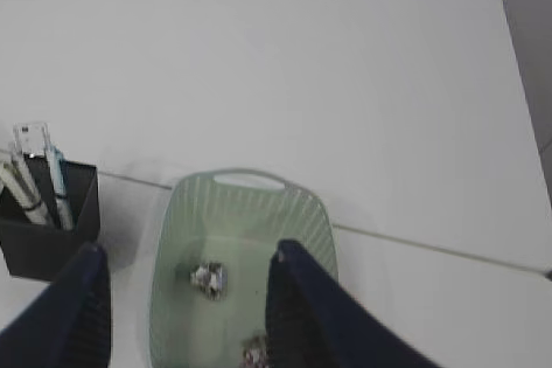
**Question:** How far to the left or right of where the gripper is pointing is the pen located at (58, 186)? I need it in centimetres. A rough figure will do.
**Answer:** left by 10 cm

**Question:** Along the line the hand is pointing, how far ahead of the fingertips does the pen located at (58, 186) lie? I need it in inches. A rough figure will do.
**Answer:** 13 in

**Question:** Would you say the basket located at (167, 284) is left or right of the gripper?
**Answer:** left

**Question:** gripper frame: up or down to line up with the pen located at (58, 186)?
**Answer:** down

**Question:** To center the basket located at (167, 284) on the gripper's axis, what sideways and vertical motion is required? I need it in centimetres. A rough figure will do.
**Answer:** left by 1 cm / down by 28 cm

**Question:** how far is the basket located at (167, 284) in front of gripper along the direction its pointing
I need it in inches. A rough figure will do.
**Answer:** 13 in

